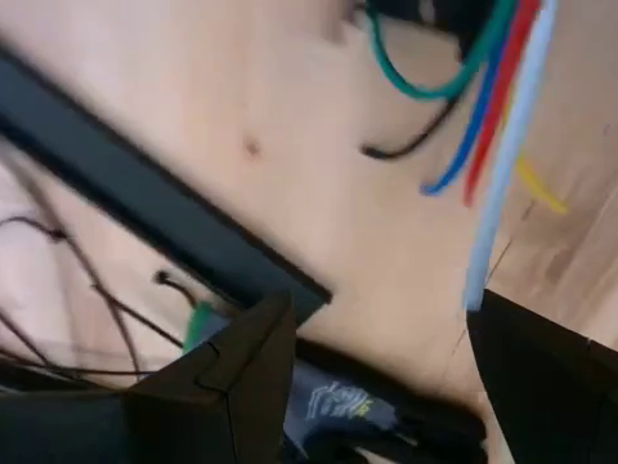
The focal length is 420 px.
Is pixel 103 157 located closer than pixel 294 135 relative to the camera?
No

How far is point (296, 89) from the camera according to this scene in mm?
195

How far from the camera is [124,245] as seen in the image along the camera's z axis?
28.3 cm

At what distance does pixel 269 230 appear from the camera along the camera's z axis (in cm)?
24.2

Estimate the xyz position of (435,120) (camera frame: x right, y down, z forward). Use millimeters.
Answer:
(57, -50, 184)

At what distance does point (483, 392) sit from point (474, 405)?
1.5 centimetres

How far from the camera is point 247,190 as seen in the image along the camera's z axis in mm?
233

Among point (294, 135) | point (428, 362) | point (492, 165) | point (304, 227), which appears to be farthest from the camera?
point (428, 362)

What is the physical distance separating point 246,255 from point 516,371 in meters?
0.192

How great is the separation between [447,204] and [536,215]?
0.140 feet

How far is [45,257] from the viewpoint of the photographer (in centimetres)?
31.1

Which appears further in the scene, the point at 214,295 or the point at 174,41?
the point at 214,295

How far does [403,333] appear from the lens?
25.4cm

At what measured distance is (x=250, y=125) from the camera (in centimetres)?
21.2

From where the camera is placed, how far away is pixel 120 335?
337mm

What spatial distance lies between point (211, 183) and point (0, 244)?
189mm

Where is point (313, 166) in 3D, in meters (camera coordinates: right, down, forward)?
(0.003, -0.033, 0.214)
